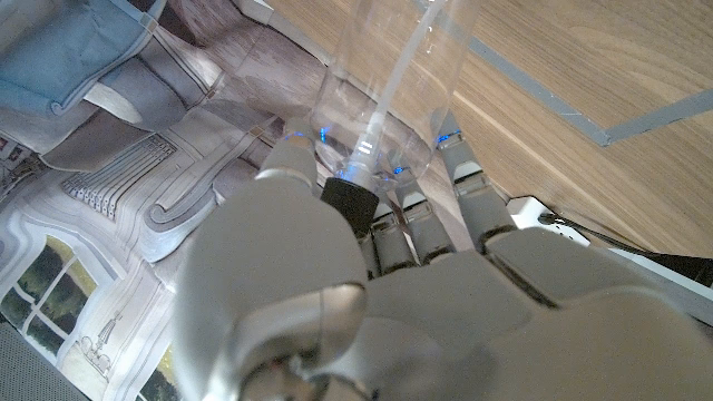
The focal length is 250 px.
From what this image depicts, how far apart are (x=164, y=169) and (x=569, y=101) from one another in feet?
2.13

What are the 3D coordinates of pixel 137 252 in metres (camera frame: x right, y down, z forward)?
(-0.415, 0.078, 0.481)

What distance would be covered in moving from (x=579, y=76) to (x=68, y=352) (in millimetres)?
931

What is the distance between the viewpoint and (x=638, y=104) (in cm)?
23.2

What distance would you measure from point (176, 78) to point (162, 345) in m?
0.53

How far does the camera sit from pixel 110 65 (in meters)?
0.55

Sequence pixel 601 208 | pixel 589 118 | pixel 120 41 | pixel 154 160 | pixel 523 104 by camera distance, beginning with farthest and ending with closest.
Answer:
pixel 120 41 → pixel 154 160 → pixel 601 208 → pixel 523 104 → pixel 589 118

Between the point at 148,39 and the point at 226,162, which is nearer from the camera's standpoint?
the point at 226,162

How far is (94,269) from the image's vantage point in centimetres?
50.4

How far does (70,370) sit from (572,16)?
3.066ft

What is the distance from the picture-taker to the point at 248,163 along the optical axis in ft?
1.62

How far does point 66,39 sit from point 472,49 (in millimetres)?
775

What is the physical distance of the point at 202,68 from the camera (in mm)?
586

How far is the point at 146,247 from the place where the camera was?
477 mm

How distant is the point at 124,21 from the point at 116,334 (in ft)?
1.95

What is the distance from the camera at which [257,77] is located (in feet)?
1.95

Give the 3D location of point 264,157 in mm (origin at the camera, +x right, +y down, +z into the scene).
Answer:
(-175, -93, 497)

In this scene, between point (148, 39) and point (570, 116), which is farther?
point (148, 39)

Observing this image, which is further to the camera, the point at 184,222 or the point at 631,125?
the point at 184,222

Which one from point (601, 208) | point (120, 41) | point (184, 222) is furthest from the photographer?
point (120, 41)

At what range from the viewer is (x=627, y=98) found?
23.5 centimetres

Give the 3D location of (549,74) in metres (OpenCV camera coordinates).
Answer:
(0.212, -0.132, 0.266)

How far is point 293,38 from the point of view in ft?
1.94
